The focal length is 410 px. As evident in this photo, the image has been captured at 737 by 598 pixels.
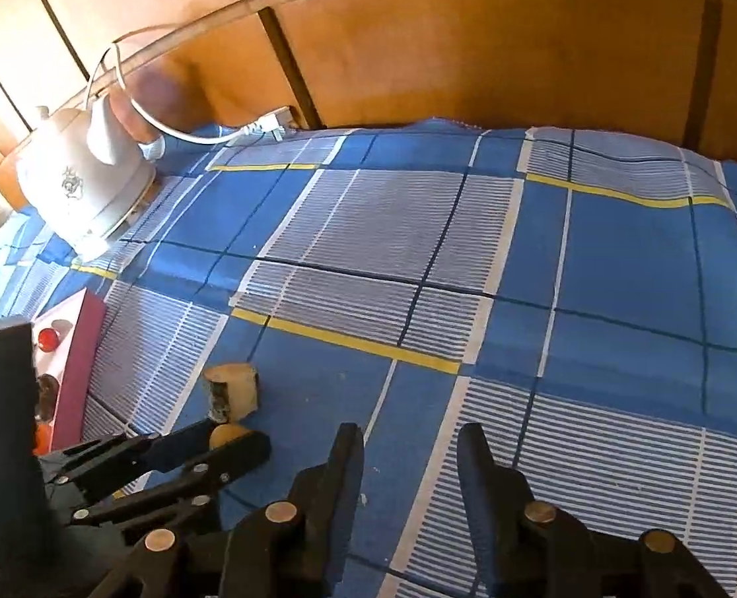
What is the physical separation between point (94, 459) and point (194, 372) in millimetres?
102

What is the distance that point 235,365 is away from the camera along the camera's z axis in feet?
0.736

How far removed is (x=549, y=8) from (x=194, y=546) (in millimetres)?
363

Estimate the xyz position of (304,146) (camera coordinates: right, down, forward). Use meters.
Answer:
(-0.066, -0.152, 0.385)

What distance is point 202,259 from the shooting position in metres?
0.327

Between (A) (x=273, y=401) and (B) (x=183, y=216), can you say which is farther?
(B) (x=183, y=216)

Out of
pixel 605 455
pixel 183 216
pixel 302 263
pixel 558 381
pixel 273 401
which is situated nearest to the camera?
pixel 605 455

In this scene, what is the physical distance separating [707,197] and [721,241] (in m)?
0.042

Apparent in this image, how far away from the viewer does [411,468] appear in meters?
0.185

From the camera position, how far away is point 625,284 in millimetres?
203

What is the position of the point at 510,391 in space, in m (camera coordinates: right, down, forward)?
(0.071, 0.046, 0.191)

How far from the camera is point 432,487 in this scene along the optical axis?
17.6 cm

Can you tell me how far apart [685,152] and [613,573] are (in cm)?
33.0

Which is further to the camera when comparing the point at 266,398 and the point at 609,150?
the point at 609,150

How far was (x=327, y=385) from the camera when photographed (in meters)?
0.225

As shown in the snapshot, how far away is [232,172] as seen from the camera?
402 mm

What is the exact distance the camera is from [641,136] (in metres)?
0.277

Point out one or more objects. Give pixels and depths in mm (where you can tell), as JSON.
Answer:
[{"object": "stump", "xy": [232, 391], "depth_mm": 211}, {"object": "yellow fruit", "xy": [227, 433], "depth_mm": 204}, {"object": "small red fruit", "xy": [47, 339]}]
